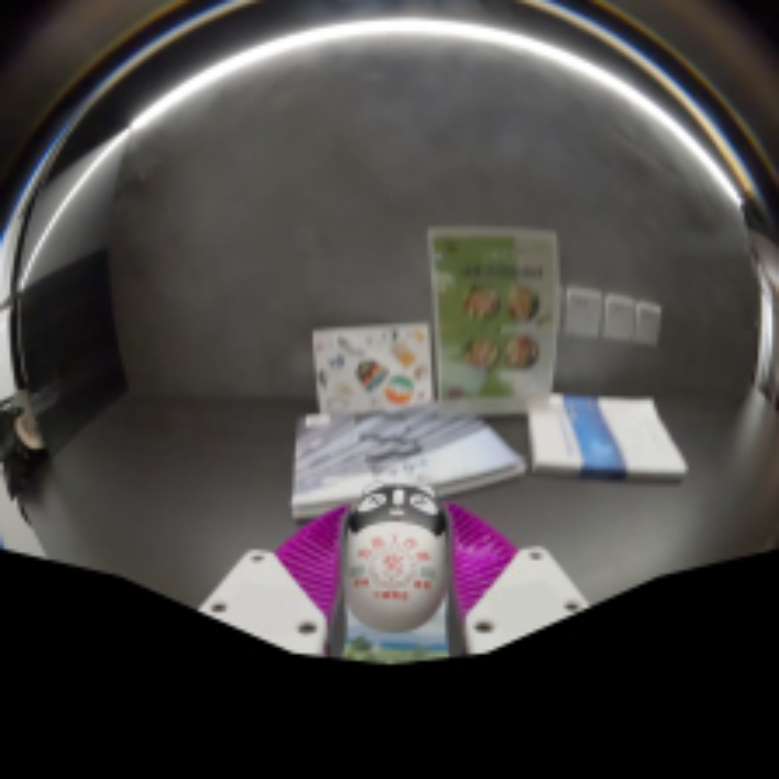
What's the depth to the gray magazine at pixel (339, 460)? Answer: 413 mm
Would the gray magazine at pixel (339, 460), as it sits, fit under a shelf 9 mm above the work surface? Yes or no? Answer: no
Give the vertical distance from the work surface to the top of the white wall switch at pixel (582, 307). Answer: 230 mm
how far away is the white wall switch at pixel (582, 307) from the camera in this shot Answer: 501 mm
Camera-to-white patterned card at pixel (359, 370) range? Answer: 548 mm
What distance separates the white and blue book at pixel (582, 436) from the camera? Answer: 412 mm
